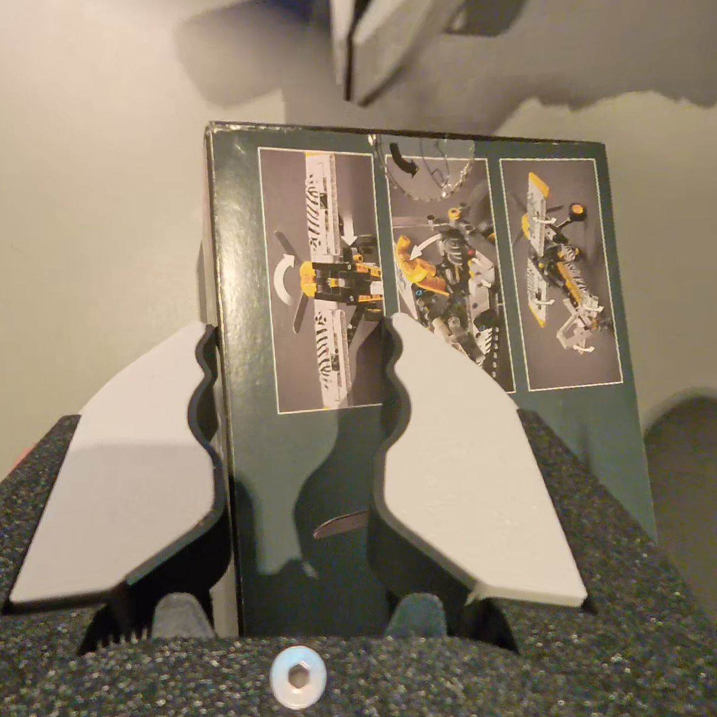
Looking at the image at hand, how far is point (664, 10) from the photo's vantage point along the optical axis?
331 millimetres

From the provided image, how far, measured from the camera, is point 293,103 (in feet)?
0.782

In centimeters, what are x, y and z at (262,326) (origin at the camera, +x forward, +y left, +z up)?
(13.2, 2.9, 1.0)

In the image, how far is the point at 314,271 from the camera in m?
0.139

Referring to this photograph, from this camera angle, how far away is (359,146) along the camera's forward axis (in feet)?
0.486

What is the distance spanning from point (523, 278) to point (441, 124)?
0.146 metres

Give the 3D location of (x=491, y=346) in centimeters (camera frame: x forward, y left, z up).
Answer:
(15.8, -4.1, 0.4)

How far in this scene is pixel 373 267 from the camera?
0.147 metres

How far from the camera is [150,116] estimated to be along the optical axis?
0.697ft

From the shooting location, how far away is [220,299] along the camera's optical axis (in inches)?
5.07

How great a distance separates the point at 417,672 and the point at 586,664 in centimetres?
2.1

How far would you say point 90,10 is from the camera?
8.12 inches

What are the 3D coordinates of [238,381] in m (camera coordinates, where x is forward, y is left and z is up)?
(0.128, 0.035, -0.006)

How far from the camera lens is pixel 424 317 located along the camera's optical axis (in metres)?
0.151
